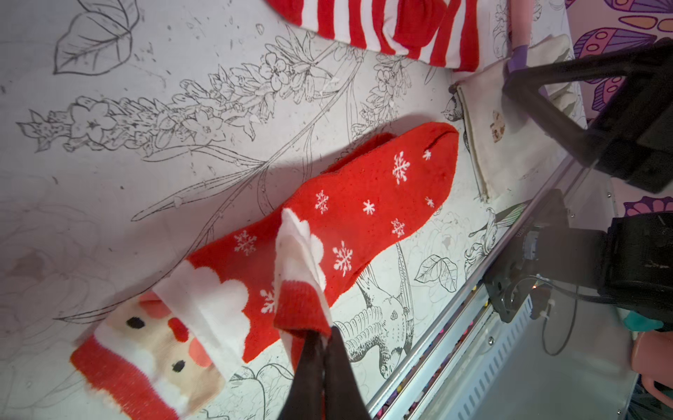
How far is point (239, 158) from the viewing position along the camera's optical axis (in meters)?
0.16

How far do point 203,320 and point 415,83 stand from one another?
0.25 m

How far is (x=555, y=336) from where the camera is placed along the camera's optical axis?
35.9 centimetres

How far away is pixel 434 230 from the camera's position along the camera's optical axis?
24.3 cm

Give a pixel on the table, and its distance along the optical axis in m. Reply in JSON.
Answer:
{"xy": [108, 199], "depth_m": 0.128}

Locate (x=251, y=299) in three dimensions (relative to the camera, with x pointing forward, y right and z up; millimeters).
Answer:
(152, -47, -57)

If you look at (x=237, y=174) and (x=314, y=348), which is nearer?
(x=314, y=348)

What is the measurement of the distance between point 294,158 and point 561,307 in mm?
472

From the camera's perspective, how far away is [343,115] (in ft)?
0.63

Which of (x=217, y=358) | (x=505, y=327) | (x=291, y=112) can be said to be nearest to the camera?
(x=217, y=358)

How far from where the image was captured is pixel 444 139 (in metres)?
0.22

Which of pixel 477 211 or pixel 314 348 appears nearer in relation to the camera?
pixel 314 348

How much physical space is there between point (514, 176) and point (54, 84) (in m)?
0.42

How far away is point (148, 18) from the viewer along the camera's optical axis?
13.3cm

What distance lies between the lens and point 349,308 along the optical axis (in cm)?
19.8

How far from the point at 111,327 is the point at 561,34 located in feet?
1.88

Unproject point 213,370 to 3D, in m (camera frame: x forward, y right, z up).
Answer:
(0.145, -0.068, -0.095)

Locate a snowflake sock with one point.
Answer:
(300, 302)

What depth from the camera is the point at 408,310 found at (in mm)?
229
